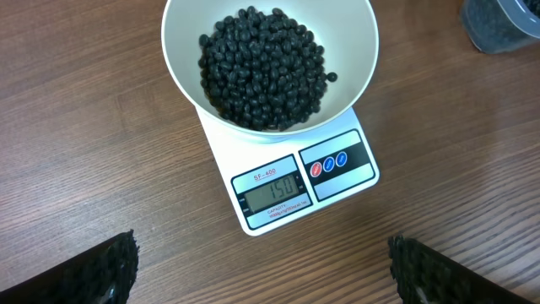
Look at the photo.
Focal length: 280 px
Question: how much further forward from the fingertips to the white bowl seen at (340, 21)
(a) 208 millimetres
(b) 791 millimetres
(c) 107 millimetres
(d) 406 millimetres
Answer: (a)

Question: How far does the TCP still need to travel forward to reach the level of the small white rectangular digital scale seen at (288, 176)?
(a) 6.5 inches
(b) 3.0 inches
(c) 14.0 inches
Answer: (a)

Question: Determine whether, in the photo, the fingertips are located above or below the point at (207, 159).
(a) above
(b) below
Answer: (b)

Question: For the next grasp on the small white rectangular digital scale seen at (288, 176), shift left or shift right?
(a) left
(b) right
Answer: (b)

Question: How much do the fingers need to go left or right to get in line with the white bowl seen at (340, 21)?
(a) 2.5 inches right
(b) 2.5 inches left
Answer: (a)

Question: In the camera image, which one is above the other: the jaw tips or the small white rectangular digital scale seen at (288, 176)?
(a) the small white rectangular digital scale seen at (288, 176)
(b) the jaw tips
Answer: (a)

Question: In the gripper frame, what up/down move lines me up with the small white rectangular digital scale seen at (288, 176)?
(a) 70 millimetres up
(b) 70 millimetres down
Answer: (b)

